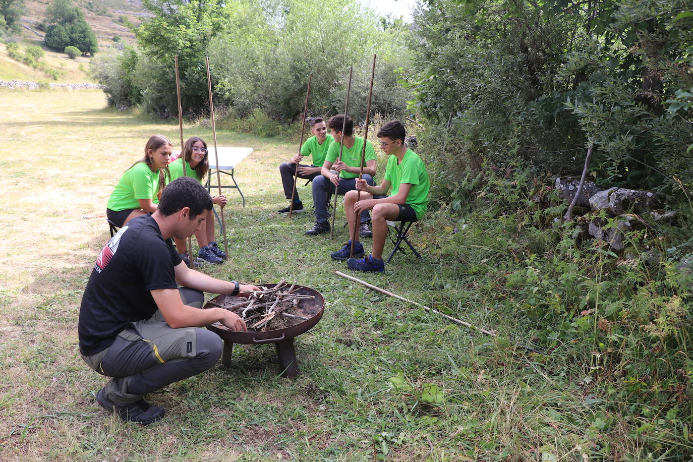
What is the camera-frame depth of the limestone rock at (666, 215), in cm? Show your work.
Edges: (650, 213), (678, 213)
True span parallel to the image plane ≈ 21.0 cm
Span in the image = 678 − 650 = 28 px
Focal length ≈ 440 px
Distance from the camera = focal length × true span / span in the image = 440 × 21.0 / 28 = 330.0 cm
